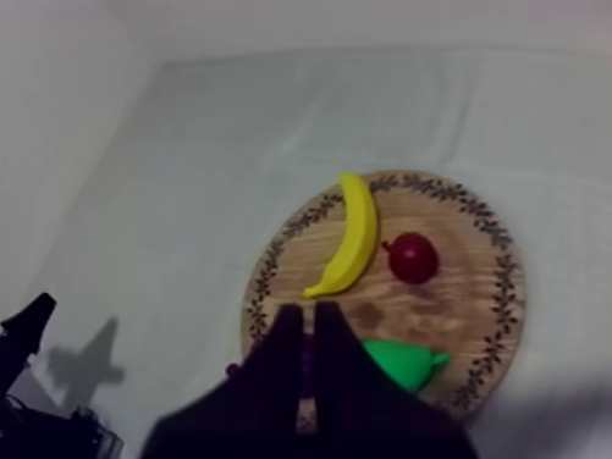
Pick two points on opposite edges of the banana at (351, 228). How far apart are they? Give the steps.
True size ~ 12.3 cm
Edge pixels: (331, 293), (366, 183)
Size in the image = sqrt((366 - 331)**2 + (293 - 183)**2) = 115 px
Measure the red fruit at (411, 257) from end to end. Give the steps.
True size ~ 5.0 cm
Edge pixels: (402, 235), (422, 282)
Size in the image = sqrt((422 - 402)**2 + (282 - 235)**2) = 51 px
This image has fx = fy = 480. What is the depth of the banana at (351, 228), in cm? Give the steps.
Distance = focal length * true size / size in the image = 480 * 12.3 / 115 = 51.3 cm
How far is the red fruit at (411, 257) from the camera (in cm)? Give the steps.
Distance = focal length * true size / size in the image = 480 * 5.0 / 51 = 47.1 cm
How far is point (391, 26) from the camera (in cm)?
62.2
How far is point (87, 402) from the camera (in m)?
0.580
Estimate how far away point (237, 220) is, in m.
0.622
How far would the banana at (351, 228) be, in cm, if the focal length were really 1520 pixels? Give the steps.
Distance = focal length * true size / size in the image = 1520 * 12.3 / 115 = 162.6 cm
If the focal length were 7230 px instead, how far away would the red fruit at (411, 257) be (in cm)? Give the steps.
Distance = focal length * true size / size in the image = 7230 * 5.0 / 51 = 708.8 cm
